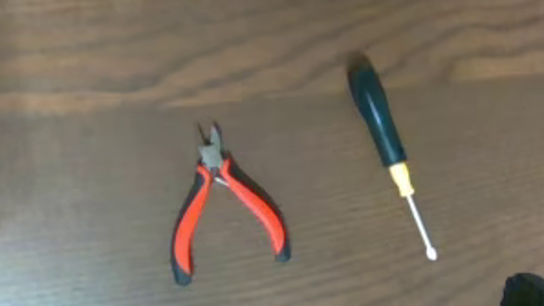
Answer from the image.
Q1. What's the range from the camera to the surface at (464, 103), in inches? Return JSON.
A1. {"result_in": 18.7}

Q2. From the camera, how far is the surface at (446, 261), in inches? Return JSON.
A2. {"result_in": 18.2}

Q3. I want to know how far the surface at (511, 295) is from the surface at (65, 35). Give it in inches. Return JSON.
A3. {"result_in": 14.9}

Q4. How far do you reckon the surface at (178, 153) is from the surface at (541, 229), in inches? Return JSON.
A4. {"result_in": 11.1}

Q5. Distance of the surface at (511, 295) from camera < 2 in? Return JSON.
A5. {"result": false}

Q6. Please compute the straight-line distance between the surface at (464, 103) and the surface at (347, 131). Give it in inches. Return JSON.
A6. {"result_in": 3.8}

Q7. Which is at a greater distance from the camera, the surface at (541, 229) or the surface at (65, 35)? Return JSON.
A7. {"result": "surface at (541, 229)"}

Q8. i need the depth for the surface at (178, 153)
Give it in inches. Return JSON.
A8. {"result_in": 16.7}

